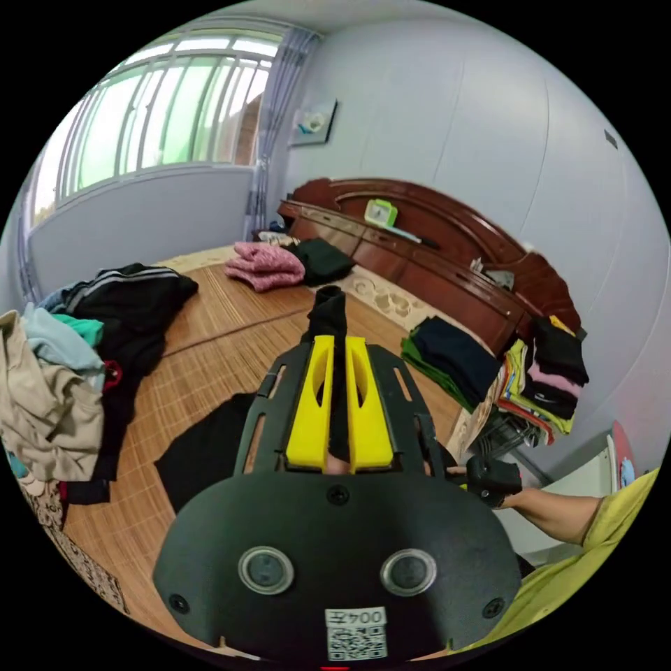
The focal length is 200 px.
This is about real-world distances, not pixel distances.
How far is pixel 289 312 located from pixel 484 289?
992mm

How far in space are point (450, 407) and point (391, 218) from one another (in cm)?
117.9

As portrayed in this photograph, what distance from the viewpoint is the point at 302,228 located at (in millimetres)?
1572

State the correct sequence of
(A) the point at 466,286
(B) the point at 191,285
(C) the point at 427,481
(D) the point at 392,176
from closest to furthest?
(C) the point at 427,481 < (B) the point at 191,285 < (A) the point at 466,286 < (D) the point at 392,176

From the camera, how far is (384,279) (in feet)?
3.713

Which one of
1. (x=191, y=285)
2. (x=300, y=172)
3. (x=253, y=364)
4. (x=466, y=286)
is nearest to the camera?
(x=253, y=364)

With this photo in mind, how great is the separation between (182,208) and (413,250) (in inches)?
87.22

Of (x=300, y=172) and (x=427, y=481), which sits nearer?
(x=427, y=481)

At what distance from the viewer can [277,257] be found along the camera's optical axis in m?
0.890

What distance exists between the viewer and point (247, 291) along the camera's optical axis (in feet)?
2.979

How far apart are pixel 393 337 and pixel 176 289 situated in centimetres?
97.6

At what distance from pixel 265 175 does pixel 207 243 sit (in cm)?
104.9

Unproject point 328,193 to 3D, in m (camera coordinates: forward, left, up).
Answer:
(1.476, 0.079, 1.322)

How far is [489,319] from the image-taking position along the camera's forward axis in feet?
2.742

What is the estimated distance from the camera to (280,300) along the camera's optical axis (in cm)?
90.9

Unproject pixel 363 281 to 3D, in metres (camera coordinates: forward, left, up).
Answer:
(1.154, -0.154, 0.364)

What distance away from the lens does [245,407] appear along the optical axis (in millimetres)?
454

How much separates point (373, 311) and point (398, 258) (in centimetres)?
39.3

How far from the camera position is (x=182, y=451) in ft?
1.060

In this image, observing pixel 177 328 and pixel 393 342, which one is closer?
pixel 177 328

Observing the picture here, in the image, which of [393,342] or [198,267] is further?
[198,267]

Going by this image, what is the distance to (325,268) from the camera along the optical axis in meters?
1.074

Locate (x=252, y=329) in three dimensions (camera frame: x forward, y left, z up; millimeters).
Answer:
(711, 325, 45)
